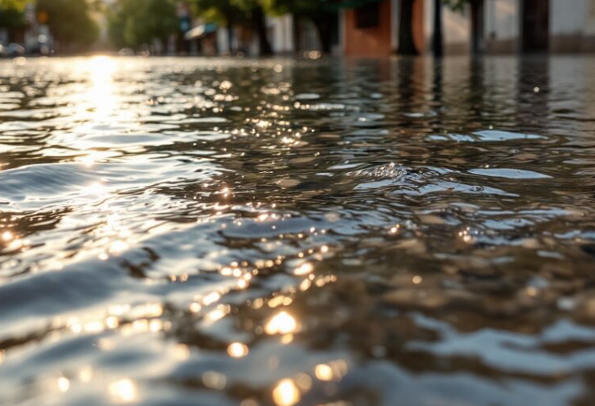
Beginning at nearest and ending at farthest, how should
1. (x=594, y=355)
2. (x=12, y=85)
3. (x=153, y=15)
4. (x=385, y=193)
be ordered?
(x=594, y=355) → (x=385, y=193) → (x=12, y=85) → (x=153, y=15)

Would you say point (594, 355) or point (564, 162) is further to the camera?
point (564, 162)

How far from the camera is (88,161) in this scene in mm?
3119

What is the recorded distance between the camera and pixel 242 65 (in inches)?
728

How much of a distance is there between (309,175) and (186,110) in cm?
309

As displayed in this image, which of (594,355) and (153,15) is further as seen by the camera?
(153,15)

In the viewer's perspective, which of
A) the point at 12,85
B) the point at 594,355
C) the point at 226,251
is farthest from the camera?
the point at 12,85

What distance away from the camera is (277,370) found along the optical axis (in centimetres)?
106

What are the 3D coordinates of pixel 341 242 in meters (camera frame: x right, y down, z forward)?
(0.09, 0.08, 1.70)

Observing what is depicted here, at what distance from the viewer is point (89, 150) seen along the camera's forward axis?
135 inches

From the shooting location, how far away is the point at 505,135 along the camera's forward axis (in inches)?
140

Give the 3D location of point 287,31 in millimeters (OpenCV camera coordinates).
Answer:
(-523, -9357, 45949)

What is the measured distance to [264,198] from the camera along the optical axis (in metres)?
2.23

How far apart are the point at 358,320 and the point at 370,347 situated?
0.11 m

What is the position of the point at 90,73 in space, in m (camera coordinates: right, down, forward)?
(-3.35, -2.10, 13.84)

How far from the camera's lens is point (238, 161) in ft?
10.0

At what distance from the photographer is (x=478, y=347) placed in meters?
1.10

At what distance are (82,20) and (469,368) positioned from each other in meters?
67.7

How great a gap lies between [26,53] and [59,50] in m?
23.9

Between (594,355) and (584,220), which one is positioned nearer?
(594,355)

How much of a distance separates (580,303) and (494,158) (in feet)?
5.54

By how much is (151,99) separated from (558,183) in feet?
16.1

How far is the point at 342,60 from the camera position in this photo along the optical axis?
72.6 ft
